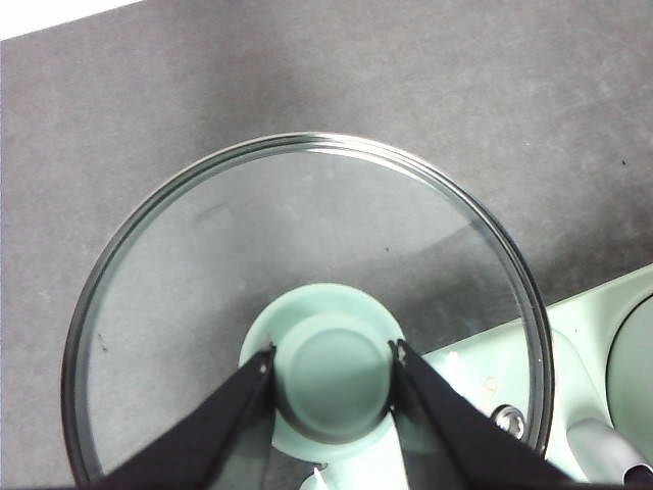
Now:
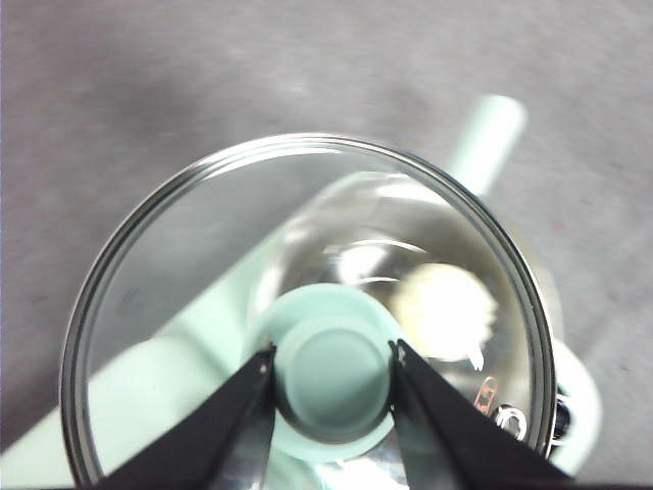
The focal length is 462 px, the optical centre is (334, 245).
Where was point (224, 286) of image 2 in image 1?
[587, 301]
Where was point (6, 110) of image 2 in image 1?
[401, 81]
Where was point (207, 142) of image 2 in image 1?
[562, 162]
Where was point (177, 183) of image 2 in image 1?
moved
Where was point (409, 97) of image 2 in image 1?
out of view
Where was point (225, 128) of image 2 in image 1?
[582, 154]
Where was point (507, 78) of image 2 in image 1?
out of view
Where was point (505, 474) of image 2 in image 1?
on the gripper
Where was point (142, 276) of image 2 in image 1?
[474, 261]
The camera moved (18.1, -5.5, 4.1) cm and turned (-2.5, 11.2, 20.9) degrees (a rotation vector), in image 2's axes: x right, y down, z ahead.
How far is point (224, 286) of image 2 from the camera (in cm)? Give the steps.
Match in image 1: (587, 301)
Lens distortion: small
Without the rotation = (587, 301) rotated by (2.5, -11.2, -20.9) degrees = (481, 207)
Disparity in x = 481 − 224 = 257 px
Pixels from centre = 481 − 334 = 147 px
Depth = (focal length × move right − pixels from centre × move ahead) / disparity = (462 × 18.1 − 147 × 4.1) / 257 = (8362.2 − 602.7) / 257 = 7759.5 / 257 = 30.2 cm
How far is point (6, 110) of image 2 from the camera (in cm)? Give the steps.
Match in image 1: (401, 81)
Lens distortion: small
Without the rotation = (401, 81) rotated by (2.5, -11.2, -20.9) degrees = (245, 61)
Disparity in x = 245 − 6 = 239 px
Pixels from centre = 245 − 334 = -89 px
Depth = (focal length × move right − pixels from centre × move ahead) / disparity = (462 × 18.1 − (-89) × 4.1) / 239 = (8362.2 − (-364.9)) / 239 = 8727.1 / 239 = 36.5 cm
